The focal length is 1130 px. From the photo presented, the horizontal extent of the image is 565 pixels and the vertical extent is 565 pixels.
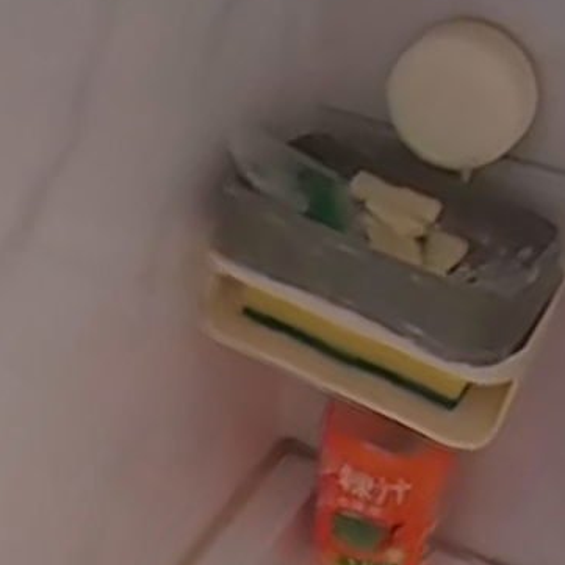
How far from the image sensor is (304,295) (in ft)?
1.407

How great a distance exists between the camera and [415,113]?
454 mm

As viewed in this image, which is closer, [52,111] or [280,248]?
[52,111]

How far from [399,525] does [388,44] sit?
21.6 cm

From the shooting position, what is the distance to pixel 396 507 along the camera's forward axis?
0.515m

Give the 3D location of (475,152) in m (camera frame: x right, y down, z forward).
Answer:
(0.074, -0.050, 0.446)

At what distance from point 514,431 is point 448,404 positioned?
0.311 ft

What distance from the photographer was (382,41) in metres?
0.470

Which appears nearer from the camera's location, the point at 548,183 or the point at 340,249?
the point at 340,249

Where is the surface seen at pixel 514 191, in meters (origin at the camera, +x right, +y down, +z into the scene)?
(0.094, -0.037, 0.468)

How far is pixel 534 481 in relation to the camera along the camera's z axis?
0.535 metres

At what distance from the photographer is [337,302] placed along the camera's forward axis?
421mm

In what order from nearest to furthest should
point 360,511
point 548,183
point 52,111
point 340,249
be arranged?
1. point 52,111
2. point 340,249
3. point 548,183
4. point 360,511

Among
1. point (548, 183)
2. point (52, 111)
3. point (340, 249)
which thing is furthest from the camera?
point (548, 183)

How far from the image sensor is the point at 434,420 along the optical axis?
44.0cm

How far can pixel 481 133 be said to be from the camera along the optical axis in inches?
17.33

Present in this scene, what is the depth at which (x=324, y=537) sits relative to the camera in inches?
21.49

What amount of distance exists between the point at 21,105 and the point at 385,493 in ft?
0.850

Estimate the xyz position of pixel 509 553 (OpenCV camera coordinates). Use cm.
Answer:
(11.3, 13.5, 56.5)

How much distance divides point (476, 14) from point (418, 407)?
0.500 ft

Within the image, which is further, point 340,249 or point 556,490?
point 556,490

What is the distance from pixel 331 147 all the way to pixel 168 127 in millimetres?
69

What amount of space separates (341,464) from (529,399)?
89 millimetres
